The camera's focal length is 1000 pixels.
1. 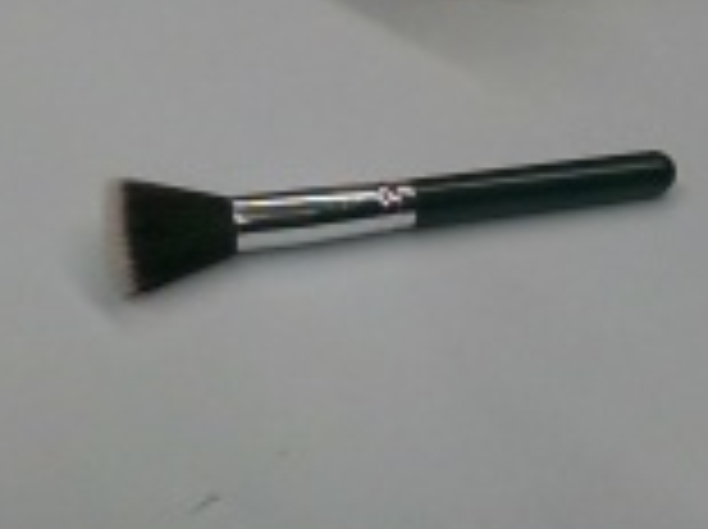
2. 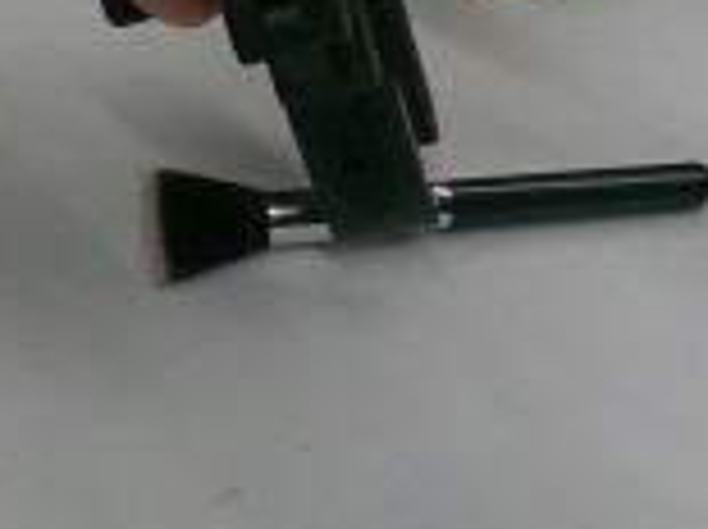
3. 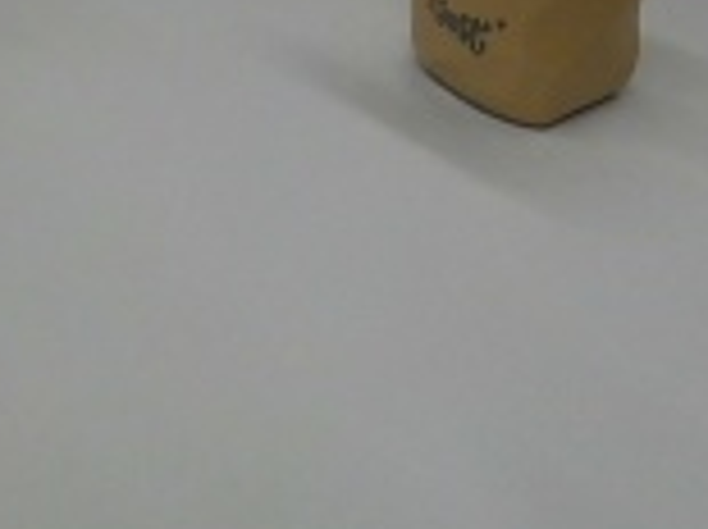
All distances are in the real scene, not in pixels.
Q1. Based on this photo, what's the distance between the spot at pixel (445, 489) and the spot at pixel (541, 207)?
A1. 115 millimeters

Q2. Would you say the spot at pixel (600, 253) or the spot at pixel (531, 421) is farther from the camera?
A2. the spot at pixel (600, 253)

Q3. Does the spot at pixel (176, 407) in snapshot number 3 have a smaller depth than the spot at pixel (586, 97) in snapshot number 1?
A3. yes

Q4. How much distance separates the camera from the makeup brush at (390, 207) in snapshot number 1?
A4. 248 millimeters

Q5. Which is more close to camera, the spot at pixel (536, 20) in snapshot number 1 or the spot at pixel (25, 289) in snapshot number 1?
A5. the spot at pixel (25, 289) in snapshot number 1

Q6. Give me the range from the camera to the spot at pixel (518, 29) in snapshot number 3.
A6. 328 millimeters

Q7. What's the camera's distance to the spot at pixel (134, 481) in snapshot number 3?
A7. 236 millimeters

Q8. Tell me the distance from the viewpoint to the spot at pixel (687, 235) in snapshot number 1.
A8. 261 millimeters

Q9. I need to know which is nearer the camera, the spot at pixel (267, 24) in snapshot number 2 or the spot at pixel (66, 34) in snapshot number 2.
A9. the spot at pixel (267, 24) in snapshot number 2

